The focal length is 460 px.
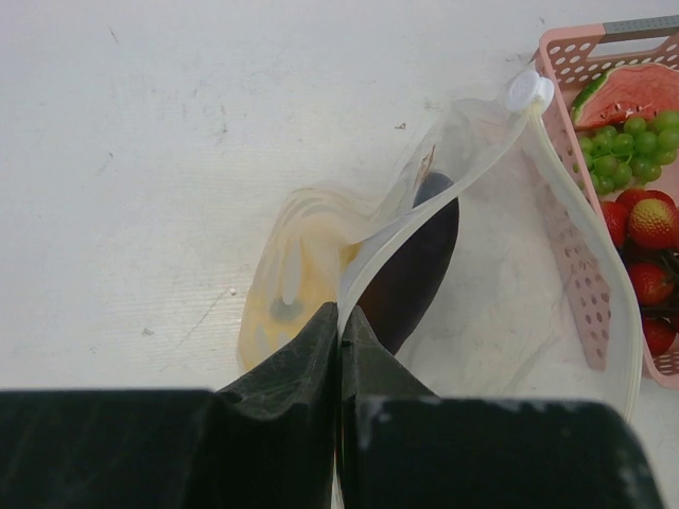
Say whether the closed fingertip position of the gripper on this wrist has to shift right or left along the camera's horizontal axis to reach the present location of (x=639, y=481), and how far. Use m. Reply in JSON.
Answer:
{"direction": "right", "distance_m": 0.018}

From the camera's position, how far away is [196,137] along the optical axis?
0.406 m

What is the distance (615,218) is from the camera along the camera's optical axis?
34.9 cm

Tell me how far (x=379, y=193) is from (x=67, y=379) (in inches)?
11.40

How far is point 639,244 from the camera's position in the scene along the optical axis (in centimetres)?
34.8

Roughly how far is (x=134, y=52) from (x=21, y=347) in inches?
10.45

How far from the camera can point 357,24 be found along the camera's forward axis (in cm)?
44.9

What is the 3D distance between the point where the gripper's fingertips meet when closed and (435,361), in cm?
25.5

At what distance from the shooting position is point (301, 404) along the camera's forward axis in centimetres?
6.9

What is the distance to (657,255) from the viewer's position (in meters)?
0.350

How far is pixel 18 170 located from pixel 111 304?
0.138 m

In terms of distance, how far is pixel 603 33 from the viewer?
0.374 meters

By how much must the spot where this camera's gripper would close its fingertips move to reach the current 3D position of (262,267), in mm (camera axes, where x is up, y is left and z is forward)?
(8, 65, 235)

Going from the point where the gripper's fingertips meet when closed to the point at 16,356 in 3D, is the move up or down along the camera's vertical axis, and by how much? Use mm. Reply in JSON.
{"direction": "down", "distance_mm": 58}

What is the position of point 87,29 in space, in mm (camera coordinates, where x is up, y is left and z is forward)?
(201, 225, 419)

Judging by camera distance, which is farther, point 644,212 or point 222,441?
point 644,212

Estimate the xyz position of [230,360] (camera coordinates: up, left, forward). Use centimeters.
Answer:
(-8.4, 8.6, 36.6)

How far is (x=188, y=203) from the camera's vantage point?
1.286 feet

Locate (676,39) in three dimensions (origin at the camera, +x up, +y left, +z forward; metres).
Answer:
(0.197, -0.309, 0.404)

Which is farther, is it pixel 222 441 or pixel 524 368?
pixel 524 368

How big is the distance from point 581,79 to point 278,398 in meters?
0.475

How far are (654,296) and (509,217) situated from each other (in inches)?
5.23

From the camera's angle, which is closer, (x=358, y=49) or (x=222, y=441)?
(x=222, y=441)

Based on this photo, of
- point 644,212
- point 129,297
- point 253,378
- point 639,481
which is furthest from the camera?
point 129,297

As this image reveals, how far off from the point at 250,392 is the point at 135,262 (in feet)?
1.099

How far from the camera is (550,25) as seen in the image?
0.474m

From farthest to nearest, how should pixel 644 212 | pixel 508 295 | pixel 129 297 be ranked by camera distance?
pixel 508 295
pixel 129 297
pixel 644 212
